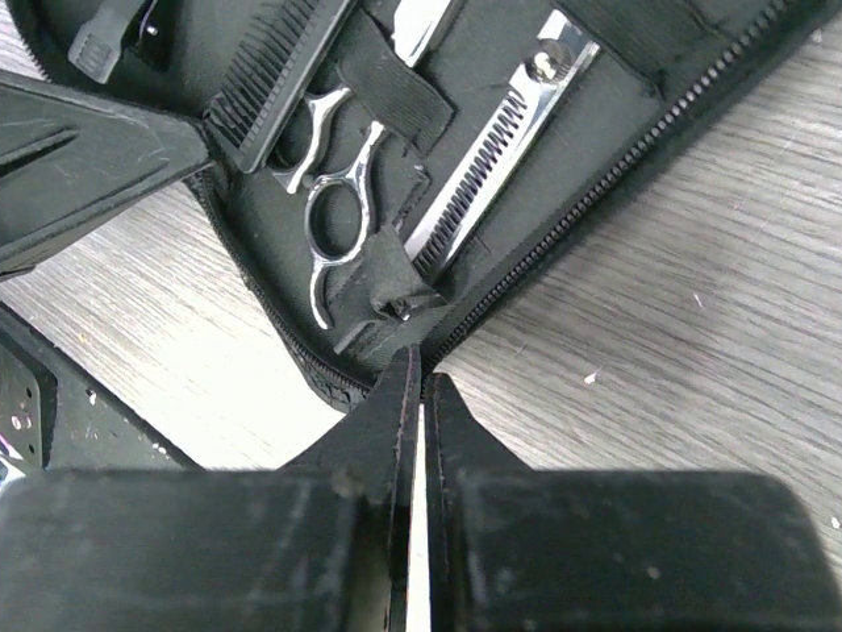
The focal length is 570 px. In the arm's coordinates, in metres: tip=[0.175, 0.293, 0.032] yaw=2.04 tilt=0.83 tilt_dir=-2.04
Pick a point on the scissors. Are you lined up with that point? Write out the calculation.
Scissors: at (322, 104)
Spot straight below the gripper: (464, 361)
Offset right in the picture ≈ -0.043 m
Offset up in the picture ≈ 0.072 m
Picture right, in the arm's axes = (cos(yaw), sin(yaw)) = (cos(2.04), sin(2.04)) = (-0.452, 0.892)
Picture up, in the arm's axes = (-sin(yaw), cos(yaw)) = (-0.892, -0.452)
Move = offset right × picture right + offset up × picture up = -0.043 × (-0.452, 0.892) + 0.072 × (-0.892, -0.452) = (-0.045, -0.071) m
Goal = tip + move = (0.175, 0.293) + (-0.045, -0.071) = (0.130, 0.222) m
Distance to move = √((-0.045)² + (-0.071)²) = 0.084 m
Lined up (within 0.02 m)? 0.084 ≥ 0.02, so no
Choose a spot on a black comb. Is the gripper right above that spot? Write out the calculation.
Black comb: at (291, 33)
Spot straight below the gripper: (464, 361)
Offset right in the picture ≈ -0.052 m
Offset up in the picture ≈ 0.092 m
Picture right, in the arm's axes = (cos(yaw), sin(yaw)) = (cos(2.04), sin(2.04)) = (-0.452, 0.892)
Picture up, in the arm's axes = (-sin(yaw), cos(yaw)) = (-0.892, -0.452)
Move = offset right × picture right + offset up × picture up = -0.052 × (-0.452, 0.892) + 0.092 × (-0.892, -0.452) = (-0.059, -0.088) m
Goal = tip + move = (0.175, 0.293) + (-0.059, -0.088) = (0.116, 0.205) m
Distance to move = √((-0.059)² + (-0.088)²) = 0.106 m
Lined up (within 0.02 m)? 0.106 ≥ 0.02, so no
